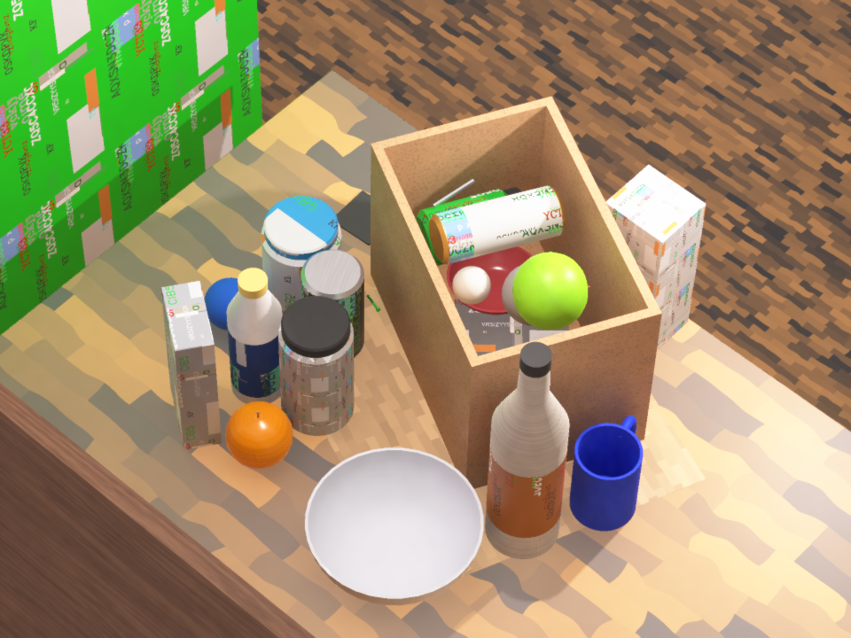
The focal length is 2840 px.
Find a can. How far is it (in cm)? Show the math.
Location: (496, 224)
Opposite edges: (431, 241), (563, 208)
Apparent size = √((563 - 431)² + (241 - 208)²) = 136 px
Physical size ≈ 14.0 cm
Distance = focal length × physical size / apparent size = 2840 × 14.0 / 136 = 292.4 cm
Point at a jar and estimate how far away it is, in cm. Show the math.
Location: (316, 365)
Opposite edges: (279, 366), (353, 365)
Apparent size = √((353 - 279)² + (366 - 365)²) = 74 px
Physical size ≈ 7.5 cm
Distance = focal length × physical size / apparent size = 2840 × 7.5 / 74 = 287.8 cm
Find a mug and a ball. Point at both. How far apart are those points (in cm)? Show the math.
Mug: at (606, 475), depth ≈ 294.5 cm
Ball: at (472, 284), depth ≈ 292.8 cm
Difference in the image plane ≈ 24.2 cm
Depth difference = 294.5 - 292.8 = 1.7 cm
Total distance = √(difference in the image plane² + depth difference²) = √(24.2² + 1.7²) = 24.3 cm
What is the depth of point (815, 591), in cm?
287.1
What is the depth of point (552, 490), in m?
2.803
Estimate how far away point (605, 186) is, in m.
4.292
